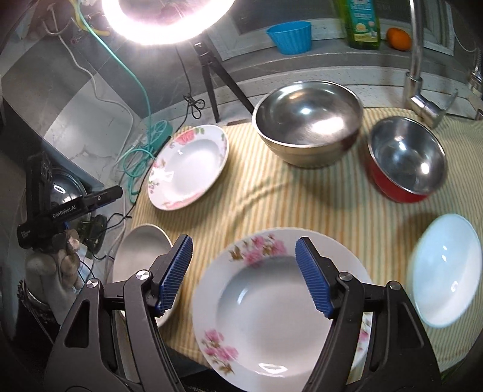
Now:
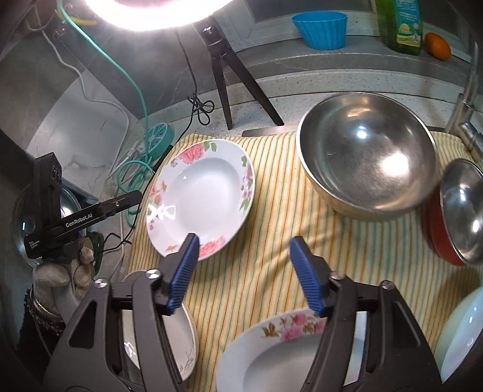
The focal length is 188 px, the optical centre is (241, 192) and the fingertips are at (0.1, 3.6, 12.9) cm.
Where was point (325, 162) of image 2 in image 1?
[275, 130]
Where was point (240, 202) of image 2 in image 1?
[218, 164]
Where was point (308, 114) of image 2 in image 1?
[263, 100]
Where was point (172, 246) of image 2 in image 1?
[167, 202]
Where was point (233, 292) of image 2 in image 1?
[211, 232]
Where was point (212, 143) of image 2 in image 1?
[201, 128]
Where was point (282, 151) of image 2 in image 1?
[253, 131]
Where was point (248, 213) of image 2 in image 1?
[222, 169]
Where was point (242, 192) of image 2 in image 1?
[220, 157]
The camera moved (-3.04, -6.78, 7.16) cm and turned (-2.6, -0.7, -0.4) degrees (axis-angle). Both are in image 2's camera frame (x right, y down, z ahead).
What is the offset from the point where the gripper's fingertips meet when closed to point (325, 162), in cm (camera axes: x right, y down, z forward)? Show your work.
Same point in image 1: (275, 130)
Lens distortion: too large to triangulate
Depth: about 16.9 cm
Right of the camera: about 8.1 cm
Down from the camera: about -2.9 cm
Offset = (right, down, depth) - fingertips = (8.1, -2.9, 16.9) - (0.1, 3.6, 12.9) = (8.0, -6.5, 4.0) cm
Would closing now pinch that exact spot? no
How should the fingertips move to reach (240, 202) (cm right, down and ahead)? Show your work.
Same point in image 1: (218, 164)
Lens distortion: small
Without the rotation = (218, 164) rotated by (2.6, 0.7, 0.4) degrees = (220, 155)
Disparity in y = 155 - 202 = -47 px
Pixels from centre = 155 - 192 = -37 px
Depth = (focal length * move down - pixels from centre * move ahead) / disparity = (188 * (-6.78) - (-37) * 7.16) / (-47) = (-1274.64 - (-264.92)) / (-47) = -1009.72 / (-47) = 21.5 cm
Right of the camera = (x - centre x) * depth / focal length = (240 - 241) * 21.5 / 188 = -0.1 cm
Down from the camera = (y - centre y) * depth / focal length = (202 - 192) * 21.5 / 188 = 1.1 cm
Offset = (right, down, depth) - fingertips = (-0.1, 1.1, 21.5) - (0.1, 3.6, 12.9) = (-0.2, -2.5, 8.6) cm
Would closing now pinch that exact spot? no
